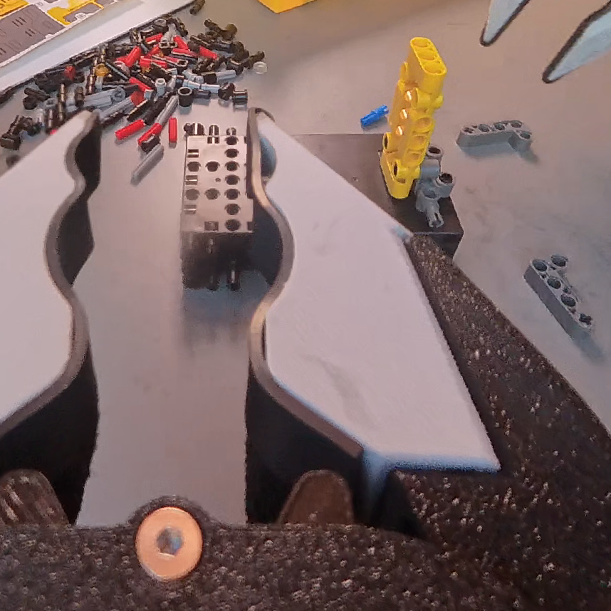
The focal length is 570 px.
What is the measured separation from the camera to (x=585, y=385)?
0.228 metres

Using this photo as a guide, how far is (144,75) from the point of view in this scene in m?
0.292

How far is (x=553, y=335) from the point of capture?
237 millimetres

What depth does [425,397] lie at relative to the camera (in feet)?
0.257

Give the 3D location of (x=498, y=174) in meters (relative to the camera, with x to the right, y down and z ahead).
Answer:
(0.086, -0.064, 0.282)

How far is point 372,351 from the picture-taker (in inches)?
3.24

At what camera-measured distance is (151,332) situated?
8.46 inches

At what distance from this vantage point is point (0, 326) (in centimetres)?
7.4

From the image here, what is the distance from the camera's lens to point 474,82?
32.1 centimetres

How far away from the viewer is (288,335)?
82 millimetres
